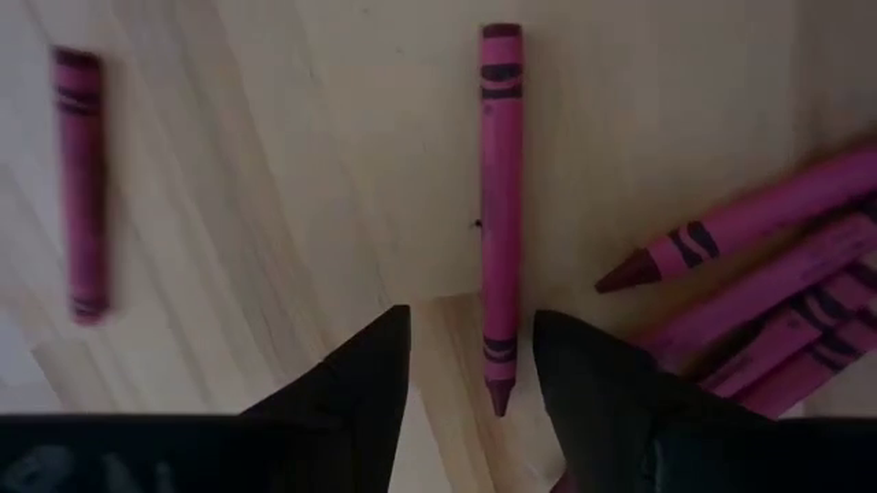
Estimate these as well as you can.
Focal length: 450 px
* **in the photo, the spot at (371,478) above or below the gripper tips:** Below
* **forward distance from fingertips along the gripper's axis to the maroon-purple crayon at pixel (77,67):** 2cm
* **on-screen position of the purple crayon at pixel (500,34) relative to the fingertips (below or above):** Above
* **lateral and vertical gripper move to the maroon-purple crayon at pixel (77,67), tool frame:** Left: 10cm, up: 6cm
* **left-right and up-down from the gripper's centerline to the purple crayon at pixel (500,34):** Right: 0cm, up: 7cm
